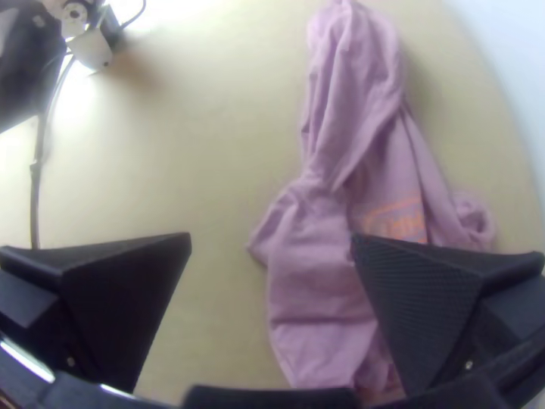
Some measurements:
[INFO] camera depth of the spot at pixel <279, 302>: 0.219 metres
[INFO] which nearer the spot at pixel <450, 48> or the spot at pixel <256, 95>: The spot at pixel <256, 95>
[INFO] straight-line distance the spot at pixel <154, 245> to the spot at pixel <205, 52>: 0.286 metres
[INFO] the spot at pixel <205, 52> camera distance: 0.277 metres
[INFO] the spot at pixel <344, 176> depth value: 0.240 metres
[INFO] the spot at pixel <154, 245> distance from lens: 0.079 metres
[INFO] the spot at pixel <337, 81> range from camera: 0.239 metres
